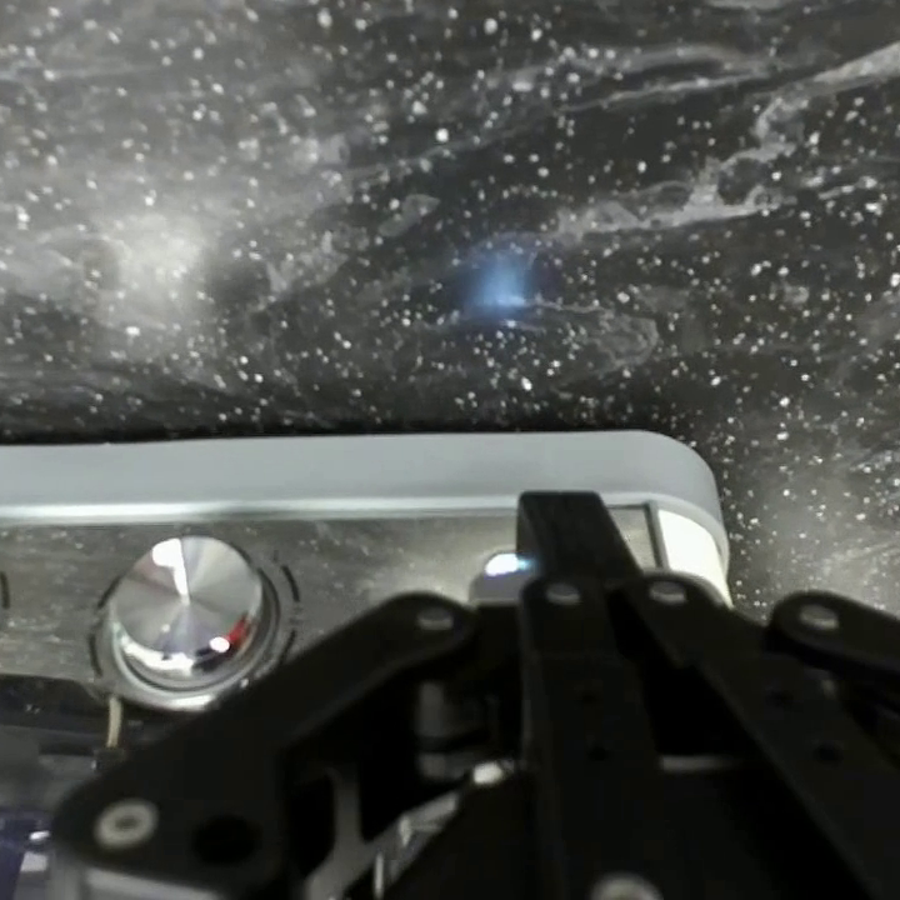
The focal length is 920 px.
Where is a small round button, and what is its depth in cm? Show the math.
Position in the image: (191, 604)
Edges: (119, 684), (251, 563)
Size in pixels = sqrt((251 - 119)^2 + (684 - 563)^2) = 179 px
Real size: about 3.2 cm
Distance = focal length * real size / size in pixels = 920 * 3.2 / 179 = 16.4 cm
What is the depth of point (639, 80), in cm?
14.8
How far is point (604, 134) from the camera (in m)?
0.155
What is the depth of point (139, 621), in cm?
17.0
